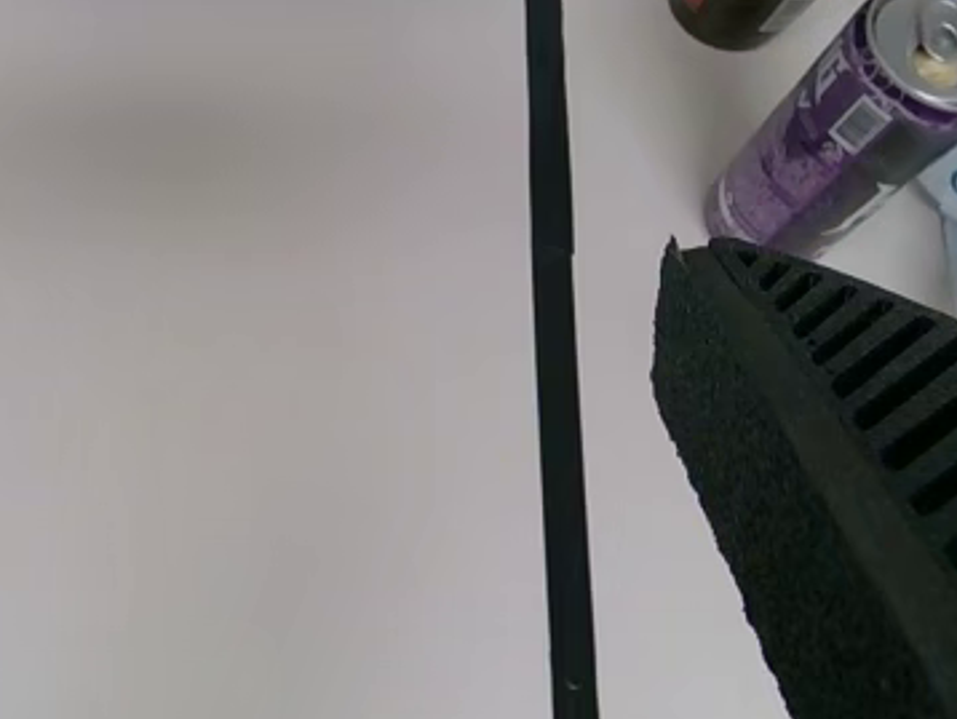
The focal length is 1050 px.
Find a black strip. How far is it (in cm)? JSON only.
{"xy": [546, 70], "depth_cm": 51.8}
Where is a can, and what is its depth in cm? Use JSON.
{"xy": [926, 60], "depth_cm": 35.3}
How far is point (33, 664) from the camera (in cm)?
38.9
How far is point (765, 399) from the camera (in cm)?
8.6
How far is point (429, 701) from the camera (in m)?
0.394
